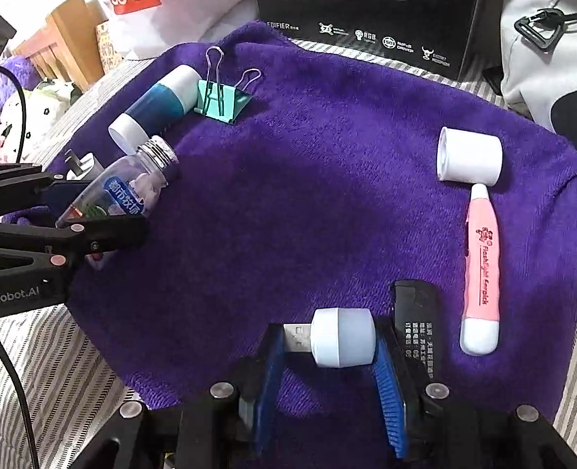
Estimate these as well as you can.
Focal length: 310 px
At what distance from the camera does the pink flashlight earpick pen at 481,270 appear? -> around 4.5 in
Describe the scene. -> Several small items, including a pink earpick, a teal binder clip, a small clear bottle and a white cylinder, lie on a purple cloth. Black gripper fingers reach in from the bottom around a small white object with a metal plug, and another black gripper is at the left. A striped fabric, a black box and some bags are visible around the cloth.
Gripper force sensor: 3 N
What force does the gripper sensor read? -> The gripper force sensor reads 3 N.
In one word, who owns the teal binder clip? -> Unknown; the photo can't show who owns it.
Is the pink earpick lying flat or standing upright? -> Lying flat
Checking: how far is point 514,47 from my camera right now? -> around 5.6 in
